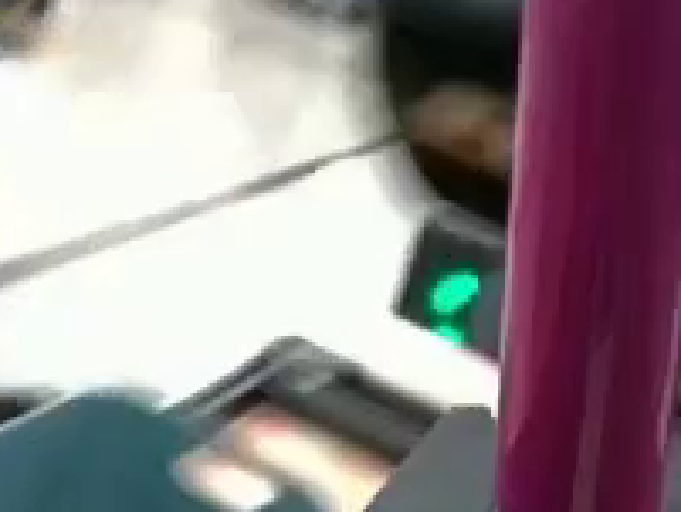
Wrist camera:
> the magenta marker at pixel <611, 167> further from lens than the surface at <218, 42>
No
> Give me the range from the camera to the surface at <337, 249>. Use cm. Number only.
339.0
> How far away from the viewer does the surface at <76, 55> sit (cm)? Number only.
440.3
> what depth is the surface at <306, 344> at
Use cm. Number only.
77.3
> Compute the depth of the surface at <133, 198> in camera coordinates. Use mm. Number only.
3336
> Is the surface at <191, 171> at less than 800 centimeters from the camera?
Yes
